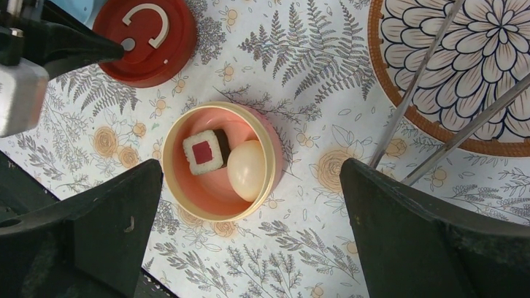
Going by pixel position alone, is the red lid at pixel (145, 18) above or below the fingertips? above
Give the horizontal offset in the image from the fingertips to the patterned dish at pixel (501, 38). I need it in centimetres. right 20.2
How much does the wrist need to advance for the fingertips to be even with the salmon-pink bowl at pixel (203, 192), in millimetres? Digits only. 77
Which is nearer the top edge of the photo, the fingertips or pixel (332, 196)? the fingertips
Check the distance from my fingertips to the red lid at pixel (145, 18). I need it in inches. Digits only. 10.7
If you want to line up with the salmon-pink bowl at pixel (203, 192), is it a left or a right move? left
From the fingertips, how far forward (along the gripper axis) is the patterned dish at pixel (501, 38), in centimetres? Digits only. 13.4
